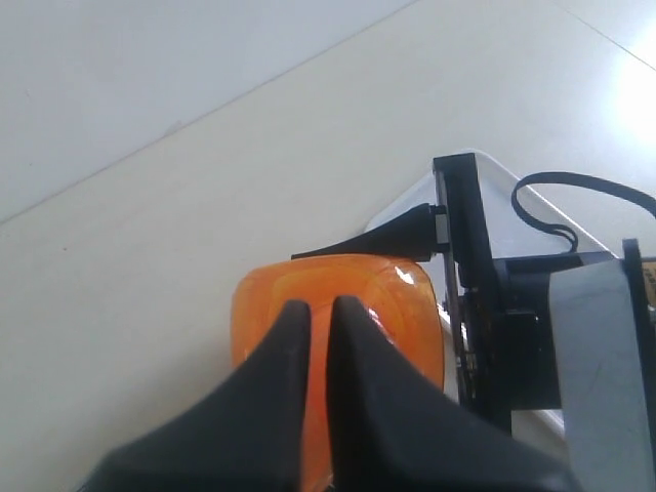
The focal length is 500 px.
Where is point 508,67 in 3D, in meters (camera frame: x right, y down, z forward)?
(0.223, -0.190, 0.619)

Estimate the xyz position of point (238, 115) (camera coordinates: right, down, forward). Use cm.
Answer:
(-9.3, -11.5, 53.8)

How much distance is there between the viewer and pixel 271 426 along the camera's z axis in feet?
0.209

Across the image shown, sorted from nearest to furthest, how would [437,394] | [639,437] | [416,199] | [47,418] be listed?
[437,394] < [639,437] < [47,418] < [416,199]

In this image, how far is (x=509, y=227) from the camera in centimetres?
49.5

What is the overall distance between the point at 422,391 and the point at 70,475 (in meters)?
0.361

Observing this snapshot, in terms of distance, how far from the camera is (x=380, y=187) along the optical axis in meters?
0.506

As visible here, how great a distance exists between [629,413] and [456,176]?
0.356ft

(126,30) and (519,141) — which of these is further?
(519,141)

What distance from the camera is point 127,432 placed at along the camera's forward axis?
366 mm

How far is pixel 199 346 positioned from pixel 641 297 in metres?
0.334

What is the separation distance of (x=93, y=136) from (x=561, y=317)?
416mm

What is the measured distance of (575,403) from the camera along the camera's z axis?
14.6 centimetres

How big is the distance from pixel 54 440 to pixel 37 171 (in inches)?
8.31

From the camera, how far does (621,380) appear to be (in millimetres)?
140

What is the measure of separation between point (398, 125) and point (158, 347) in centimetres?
33.1

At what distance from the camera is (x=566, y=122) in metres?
0.581

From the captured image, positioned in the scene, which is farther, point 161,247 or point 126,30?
point 161,247

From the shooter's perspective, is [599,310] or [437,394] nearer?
[437,394]

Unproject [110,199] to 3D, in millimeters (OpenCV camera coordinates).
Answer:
(-197, -22, 465)

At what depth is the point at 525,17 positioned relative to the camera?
677 millimetres

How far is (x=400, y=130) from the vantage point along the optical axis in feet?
1.799

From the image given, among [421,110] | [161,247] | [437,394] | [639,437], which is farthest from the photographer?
[421,110]
